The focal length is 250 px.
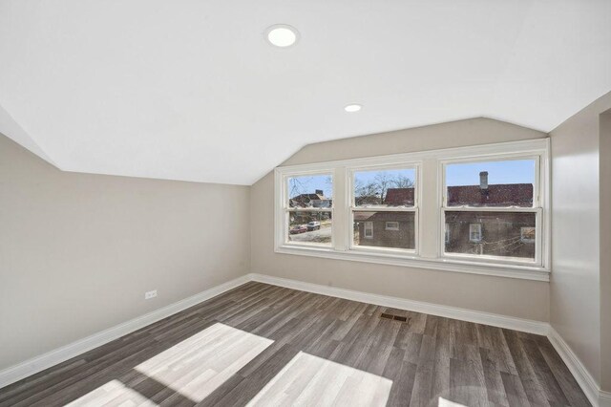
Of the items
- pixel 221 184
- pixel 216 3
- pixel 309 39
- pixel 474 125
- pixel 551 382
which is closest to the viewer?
pixel 216 3

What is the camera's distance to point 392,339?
267 cm

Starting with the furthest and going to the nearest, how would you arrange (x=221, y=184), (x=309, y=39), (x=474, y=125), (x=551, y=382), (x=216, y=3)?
(x=221, y=184)
(x=474, y=125)
(x=551, y=382)
(x=309, y=39)
(x=216, y=3)

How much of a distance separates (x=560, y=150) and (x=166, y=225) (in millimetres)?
4522

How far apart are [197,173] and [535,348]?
171 inches

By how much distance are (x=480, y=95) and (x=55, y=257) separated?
4309mm

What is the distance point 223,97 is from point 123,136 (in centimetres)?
99

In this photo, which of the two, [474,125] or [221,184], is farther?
[221,184]

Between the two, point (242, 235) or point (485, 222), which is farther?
point (242, 235)

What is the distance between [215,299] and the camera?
12.4ft

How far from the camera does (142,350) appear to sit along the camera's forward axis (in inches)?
98.1

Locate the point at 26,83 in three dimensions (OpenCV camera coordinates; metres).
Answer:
(-1.73, -0.74, 1.52)

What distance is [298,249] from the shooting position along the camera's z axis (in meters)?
4.20

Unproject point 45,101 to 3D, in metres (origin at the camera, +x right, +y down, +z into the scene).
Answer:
(-1.77, -0.69, 1.67)

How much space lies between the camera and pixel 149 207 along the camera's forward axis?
3111 mm

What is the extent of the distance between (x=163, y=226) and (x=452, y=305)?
3.86 meters

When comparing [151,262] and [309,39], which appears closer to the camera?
[309,39]

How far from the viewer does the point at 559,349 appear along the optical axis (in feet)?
7.72

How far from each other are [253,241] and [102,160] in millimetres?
2698

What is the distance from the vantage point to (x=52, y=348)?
2303 mm

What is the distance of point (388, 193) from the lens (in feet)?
11.8

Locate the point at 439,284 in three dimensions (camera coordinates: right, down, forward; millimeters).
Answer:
(1727, 1039, 3170)

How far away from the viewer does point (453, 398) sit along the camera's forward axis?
187 cm
